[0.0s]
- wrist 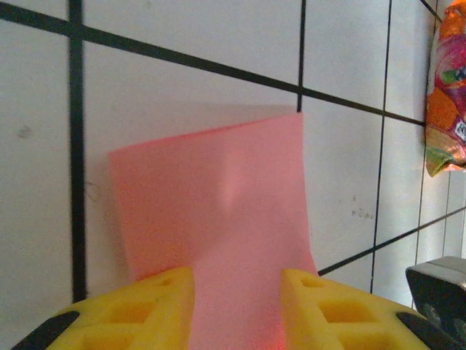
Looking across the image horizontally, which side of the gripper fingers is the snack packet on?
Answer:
right
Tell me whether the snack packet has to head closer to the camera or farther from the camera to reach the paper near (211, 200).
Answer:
closer
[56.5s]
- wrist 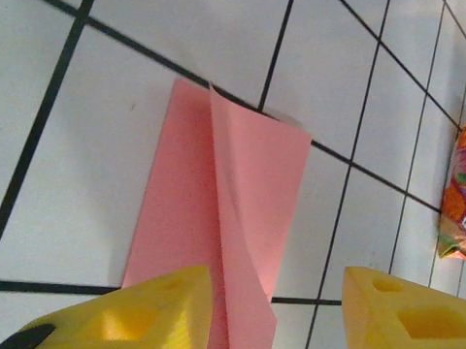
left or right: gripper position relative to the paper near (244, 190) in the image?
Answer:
right
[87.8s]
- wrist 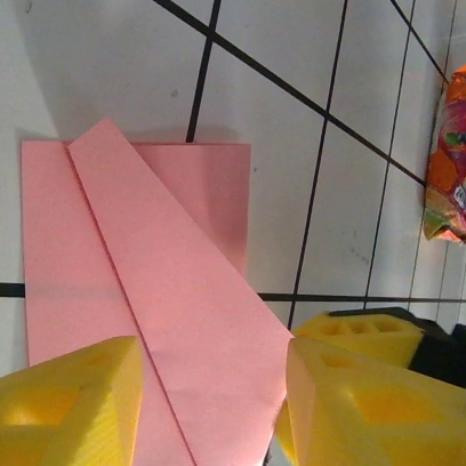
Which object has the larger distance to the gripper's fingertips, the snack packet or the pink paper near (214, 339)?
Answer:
snack packet
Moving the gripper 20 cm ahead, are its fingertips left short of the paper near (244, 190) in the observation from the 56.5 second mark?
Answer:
No.
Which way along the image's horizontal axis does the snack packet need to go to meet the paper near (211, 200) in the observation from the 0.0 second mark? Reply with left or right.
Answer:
left
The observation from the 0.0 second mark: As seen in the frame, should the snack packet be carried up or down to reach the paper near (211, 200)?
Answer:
down
